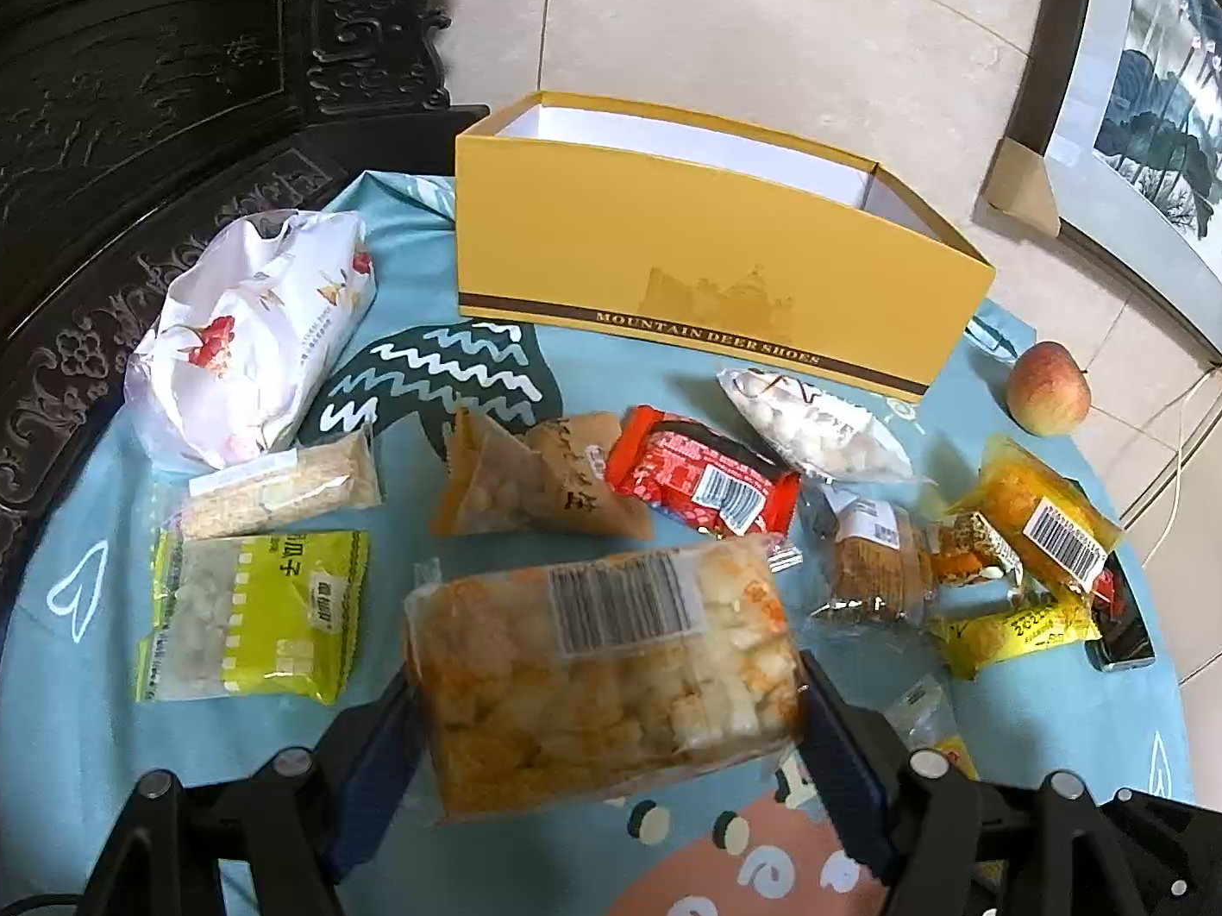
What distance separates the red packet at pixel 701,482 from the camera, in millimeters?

about 222 millimeters

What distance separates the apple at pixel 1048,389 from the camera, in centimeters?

about 29.5 centimeters

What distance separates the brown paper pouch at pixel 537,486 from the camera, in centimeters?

about 20.4 centimeters

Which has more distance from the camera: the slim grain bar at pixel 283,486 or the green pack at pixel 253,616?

the slim grain bar

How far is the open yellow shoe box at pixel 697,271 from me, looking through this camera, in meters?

about 0.274 meters

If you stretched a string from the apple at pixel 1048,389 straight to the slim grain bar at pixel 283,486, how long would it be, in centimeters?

about 49.9 centimeters

